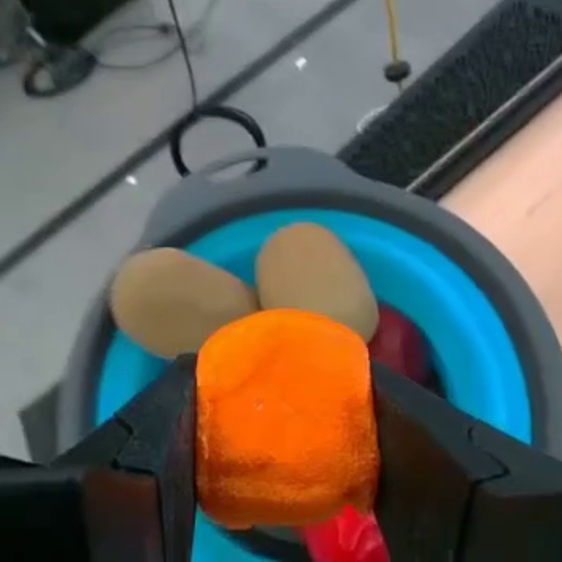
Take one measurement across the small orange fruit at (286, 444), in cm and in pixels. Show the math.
True size ≈ 3.9 cm
Edge pixels: (279, 309), (291, 525)
Apparent size = √((291 - 279)² + (525 - 309)²) = 216 px
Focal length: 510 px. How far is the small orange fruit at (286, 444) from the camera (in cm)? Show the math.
Distance from the camera = focal length × true size / apparent size = 510 × 3.9 / 216 = 9.2 cm
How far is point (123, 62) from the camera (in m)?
2.044
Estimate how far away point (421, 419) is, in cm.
7.4
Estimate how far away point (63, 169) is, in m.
1.846
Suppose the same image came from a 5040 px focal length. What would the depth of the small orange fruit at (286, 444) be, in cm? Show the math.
Distance from the camera = focal length × true size / apparent size = 5040 × 3.9 / 216 = 91.0 cm
